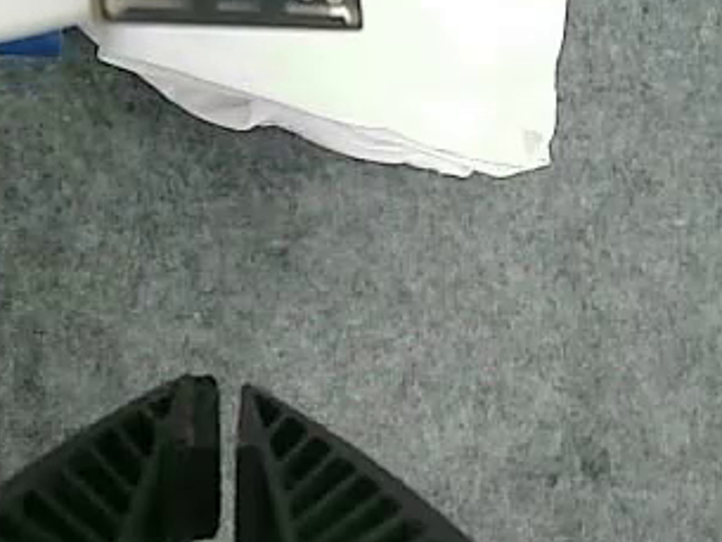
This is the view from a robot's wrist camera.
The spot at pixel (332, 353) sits 32 centimetres from the camera.
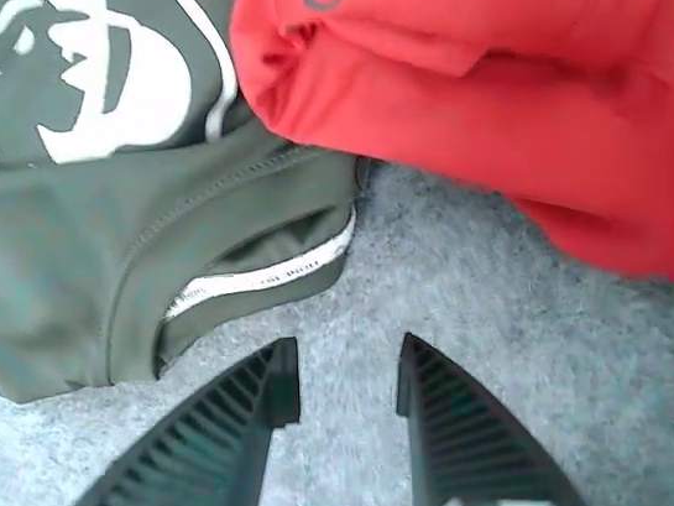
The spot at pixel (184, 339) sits 21 centimetres from the camera.
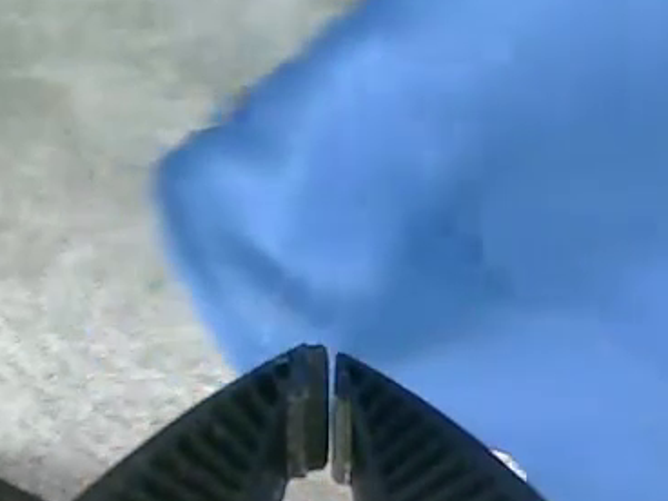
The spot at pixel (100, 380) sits 22 centimetres from the camera.
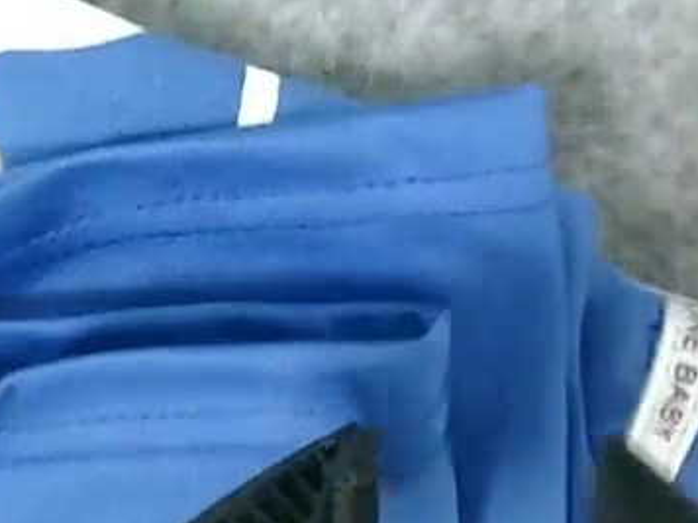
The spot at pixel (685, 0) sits 14 centimetres from the camera.
